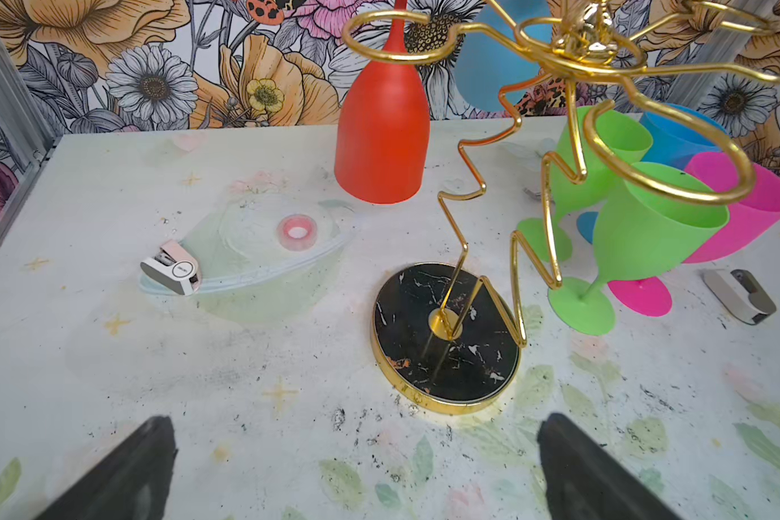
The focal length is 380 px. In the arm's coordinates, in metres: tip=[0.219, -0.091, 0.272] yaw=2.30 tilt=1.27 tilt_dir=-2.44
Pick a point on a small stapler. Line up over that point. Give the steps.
Small stapler: pixel (170, 268)
Going straight down, the gripper lands: below the picture
Gap right in the picture ≈ -0.179 m
Gap up in the picture ≈ 0.234 m
Picture right, in the arm's axes = (cos(yaw), sin(yaw)) = (cos(2.30), sin(2.30)) = (-0.666, 0.746)
Picture up, in the arm's axes = (-sin(yaw), cos(yaw)) = (-0.746, -0.666)
Move = gap right × picture right + gap up × picture up = -0.179 × (-0.666, 0.746) + 0.234 × (-0.746, -0.666) = (-0.055, -0.289) m
Goal = tip + move = (0.219, -0.091) + (-0.055, -0.289) = (0.164, -0.380) m
Length of the move = √((-0.055)² + (-0.289)²) = 0.294 m
Lined up before moving (within 0.02 m)? 0.294 ≥ 0.02, so no
